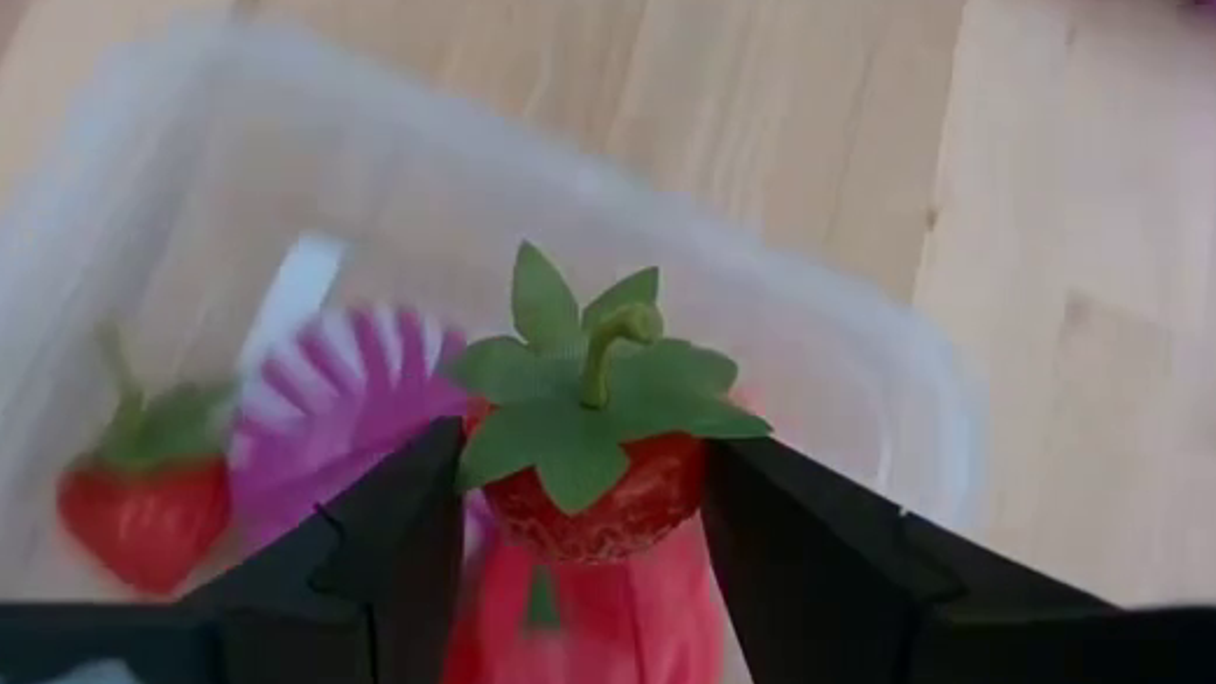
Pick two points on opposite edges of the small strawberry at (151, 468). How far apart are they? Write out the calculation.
Real size ≈ 2.5 cm
Opposite edges: (89, 452), (226, 489)
Size in pixels = sqrt((226 - 89)^2 + (489 - 452)^2) = 142 px
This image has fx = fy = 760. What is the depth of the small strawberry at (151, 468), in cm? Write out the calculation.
Distance from the camera = focal length * real size / size in pixels = 760 * 2.5 / 142 = 13.4 cm
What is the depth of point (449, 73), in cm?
19.3
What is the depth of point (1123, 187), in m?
0.226
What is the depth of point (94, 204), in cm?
17.1
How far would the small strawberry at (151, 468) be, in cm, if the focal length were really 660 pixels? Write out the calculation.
Distance from the camera = focal length * real size / size in pixels = 660 * 2.5 / 142 = 11.6 cm
